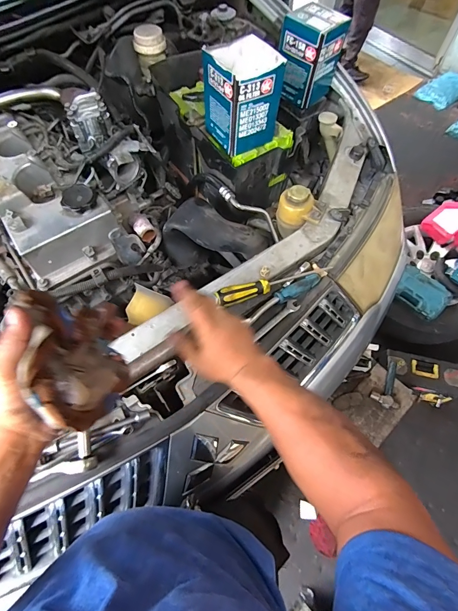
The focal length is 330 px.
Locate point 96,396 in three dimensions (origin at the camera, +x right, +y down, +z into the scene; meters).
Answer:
(-0.137, 0.094, 0.338)

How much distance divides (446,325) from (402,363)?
0.281 metres

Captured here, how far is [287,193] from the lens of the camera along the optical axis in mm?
679

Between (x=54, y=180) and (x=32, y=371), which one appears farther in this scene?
(x=54, y=180)

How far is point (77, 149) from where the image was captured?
2.380 feet

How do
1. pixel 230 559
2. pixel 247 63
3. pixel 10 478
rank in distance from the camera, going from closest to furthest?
pixel 10 478
pixel 230 559
pixel 247 63

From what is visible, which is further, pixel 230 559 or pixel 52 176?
pixel 52 176

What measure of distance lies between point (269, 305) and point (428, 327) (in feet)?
4.147

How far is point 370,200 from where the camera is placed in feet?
2.411

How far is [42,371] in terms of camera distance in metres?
0.279

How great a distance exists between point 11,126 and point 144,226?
33.7cm

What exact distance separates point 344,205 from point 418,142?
2143 mm

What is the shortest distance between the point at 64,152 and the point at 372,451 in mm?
772

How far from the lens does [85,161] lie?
653 millimetres

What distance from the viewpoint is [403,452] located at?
1515mm

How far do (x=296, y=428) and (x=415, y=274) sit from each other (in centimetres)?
148.9

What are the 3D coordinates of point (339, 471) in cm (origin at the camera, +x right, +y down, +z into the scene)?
(11.1, 16.7, 32.8)

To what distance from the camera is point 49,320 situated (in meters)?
0.314

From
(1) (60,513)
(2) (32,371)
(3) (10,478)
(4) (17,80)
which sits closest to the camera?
(2) (32,371)

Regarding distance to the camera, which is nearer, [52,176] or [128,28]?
[52,176]

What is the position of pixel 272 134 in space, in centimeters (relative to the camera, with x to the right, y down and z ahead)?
(9.4, -37.1, 70.5)

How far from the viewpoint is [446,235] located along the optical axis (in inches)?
62.75

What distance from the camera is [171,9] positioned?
0.863 m
